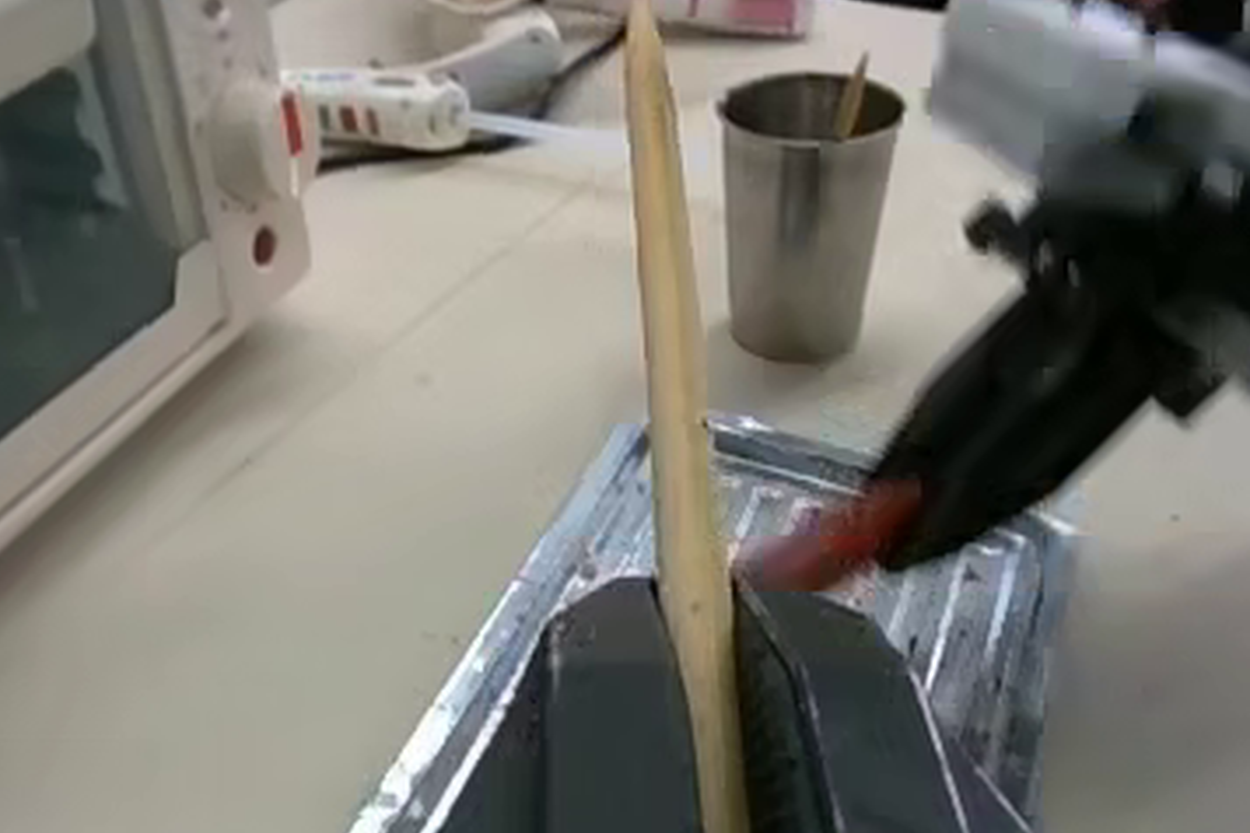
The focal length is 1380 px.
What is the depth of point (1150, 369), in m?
0.310
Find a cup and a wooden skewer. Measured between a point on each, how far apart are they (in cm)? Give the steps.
Cup: pixel (800, 187), depth ≈ 44.1 cm
Wooden skewer: pixel (691, 554), depth ≈ 9.5 cm
Gap across the image ≈ 12.9 cm
Depth gap = 44.1 - 9.5 = 34.6 cm
Straight-line distance = √(gap across the image² + depth gap²) = √(12.9² + 34.6²) = 36.9 cm
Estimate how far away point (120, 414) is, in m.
0.420
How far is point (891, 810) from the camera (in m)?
0.068
